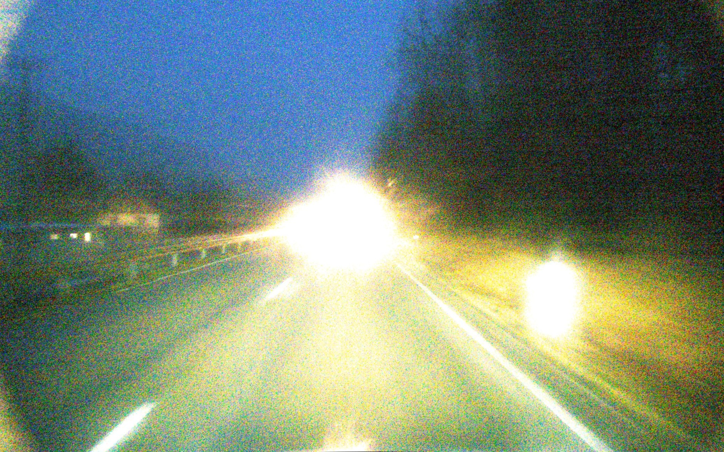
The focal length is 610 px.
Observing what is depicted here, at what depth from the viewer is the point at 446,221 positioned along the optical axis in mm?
41792

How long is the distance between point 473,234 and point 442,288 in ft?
43.5

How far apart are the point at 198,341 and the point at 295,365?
1.85 meters

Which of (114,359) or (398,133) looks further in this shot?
(398,133)

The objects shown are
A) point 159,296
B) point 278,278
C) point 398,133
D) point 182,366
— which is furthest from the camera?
point 398,133

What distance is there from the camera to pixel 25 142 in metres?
20.1

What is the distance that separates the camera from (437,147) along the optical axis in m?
43.5

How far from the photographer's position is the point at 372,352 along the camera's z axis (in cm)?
718

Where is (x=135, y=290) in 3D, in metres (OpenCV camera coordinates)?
(-5.32, 1.48, 13.95)

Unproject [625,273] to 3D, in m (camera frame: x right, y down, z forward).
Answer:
(4.15, 0.79, 9.81)

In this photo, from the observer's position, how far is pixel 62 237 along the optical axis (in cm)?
6570

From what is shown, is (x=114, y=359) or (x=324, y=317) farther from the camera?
(x=324, y=317)

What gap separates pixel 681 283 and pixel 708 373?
2685 millimetres

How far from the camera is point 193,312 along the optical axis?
10339 millimetres

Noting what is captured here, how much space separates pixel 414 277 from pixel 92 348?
10.9 metres

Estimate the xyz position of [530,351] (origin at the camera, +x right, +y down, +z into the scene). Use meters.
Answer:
(2.32, 1.76, 8.69)

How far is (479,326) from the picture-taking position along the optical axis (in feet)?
29.8

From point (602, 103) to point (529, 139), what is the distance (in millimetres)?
5723

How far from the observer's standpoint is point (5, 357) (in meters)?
6.75

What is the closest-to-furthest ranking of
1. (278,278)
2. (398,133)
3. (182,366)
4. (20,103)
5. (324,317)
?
(182,366) → (324,317) → (278,278) → (20,103) → (398,133)

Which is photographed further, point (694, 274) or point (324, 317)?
point (324, 317)

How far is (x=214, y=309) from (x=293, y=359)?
4151 mm

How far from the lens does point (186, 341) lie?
25.6ft
